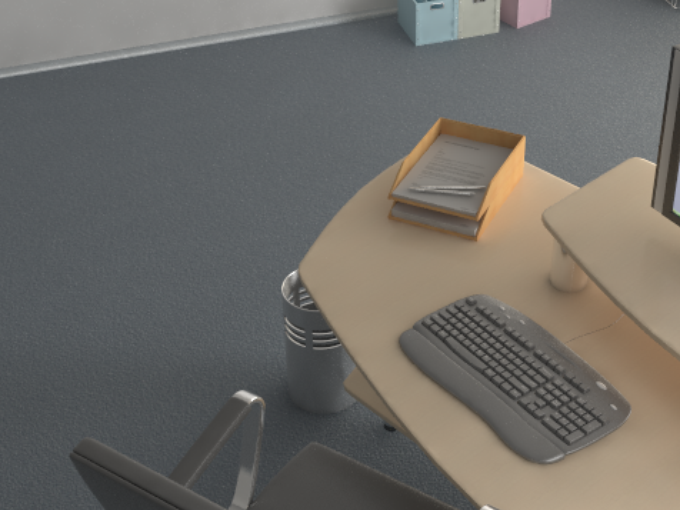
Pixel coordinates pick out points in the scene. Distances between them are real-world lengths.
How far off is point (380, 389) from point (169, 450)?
1.08 meters

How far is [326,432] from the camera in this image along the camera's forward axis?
3.50m

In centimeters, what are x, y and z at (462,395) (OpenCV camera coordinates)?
(24, 28, 252)

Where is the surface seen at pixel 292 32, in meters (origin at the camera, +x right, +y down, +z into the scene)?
(-0.21, -0.97, 5.47)

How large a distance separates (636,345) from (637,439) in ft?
0.91

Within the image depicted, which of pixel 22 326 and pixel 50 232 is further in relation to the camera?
pixel 50 232

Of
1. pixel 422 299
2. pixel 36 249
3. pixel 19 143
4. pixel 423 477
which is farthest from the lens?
pixel 19 143

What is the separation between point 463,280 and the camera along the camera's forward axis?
2840 millimetres

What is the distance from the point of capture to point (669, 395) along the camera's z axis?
253cm

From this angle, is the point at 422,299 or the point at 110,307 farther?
the point at 110,307

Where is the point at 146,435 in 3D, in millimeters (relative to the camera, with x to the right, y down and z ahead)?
(-539, 500, 3510)

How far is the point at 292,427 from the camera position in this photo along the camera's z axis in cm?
352

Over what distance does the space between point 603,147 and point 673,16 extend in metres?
1.13

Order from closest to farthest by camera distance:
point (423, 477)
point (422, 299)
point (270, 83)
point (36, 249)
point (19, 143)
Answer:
1. point (422, 299)
2. point (423, 477)
3. point (36, 249)
4. point (19, 143)
5. point (270, 83)

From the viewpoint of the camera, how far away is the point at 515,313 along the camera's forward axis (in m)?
2.71

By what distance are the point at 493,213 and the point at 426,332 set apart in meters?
0.47

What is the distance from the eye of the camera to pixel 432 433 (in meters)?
2.46

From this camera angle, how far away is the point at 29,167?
15.3 feet

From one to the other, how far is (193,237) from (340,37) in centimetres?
153

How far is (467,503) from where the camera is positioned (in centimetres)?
329

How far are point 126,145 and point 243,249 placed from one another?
2.77 feet

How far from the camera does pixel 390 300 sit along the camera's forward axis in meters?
2.79

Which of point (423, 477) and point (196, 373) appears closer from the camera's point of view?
point (423, 477)
